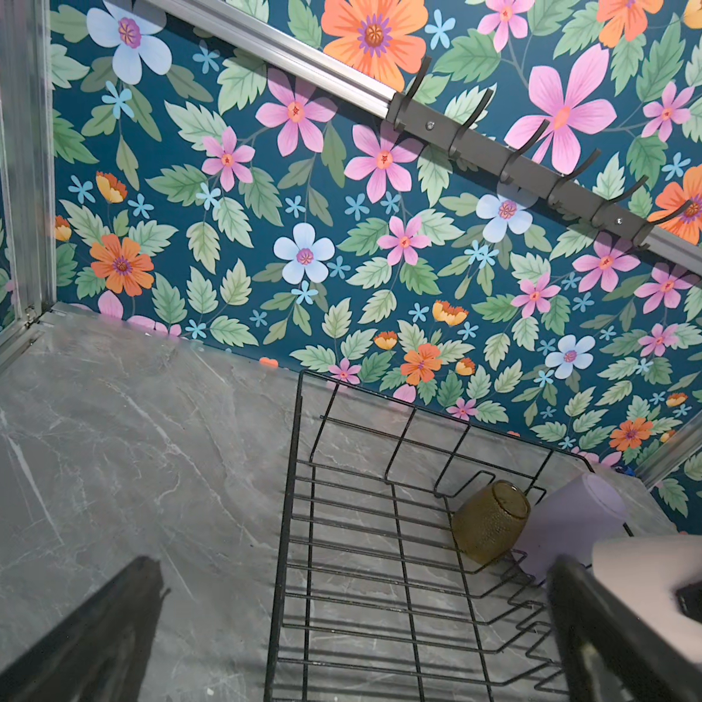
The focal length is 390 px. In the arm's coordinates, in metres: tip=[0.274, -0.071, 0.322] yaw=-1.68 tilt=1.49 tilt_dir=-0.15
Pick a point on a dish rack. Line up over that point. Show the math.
Dish rack: at (396, 620)
Spot straight below the gripper: below the picture
Error right in the picture ~ 0.176 m
Error up in the picture ~ 0.161 m
Picture right, in the arm's axes = (cos(yaw), sin(yaw)) = (cos(-1.68), sin(-1.68)) = (-0.109, -0.994)
Picture up, in the arm's axes = (-sin(yaw), cos(yaw)) = (0.994, -0.109)
Move = error right * picture right + error up * picture up = 0.176 * (-0.109, -0.994) + 0.161 * (0.994, -0.109) = (0.141, -0.192) m
New position = tip + move = (0.274, -0.071) + (0.141, -0.192) = (0.415, -0.263) m
Length of the move = sqrt(0.141**2 + (-0.192)**2) = 0.238 m
Lined up before moving (within 0.02 m)? 0.238 >= 0.02, so no
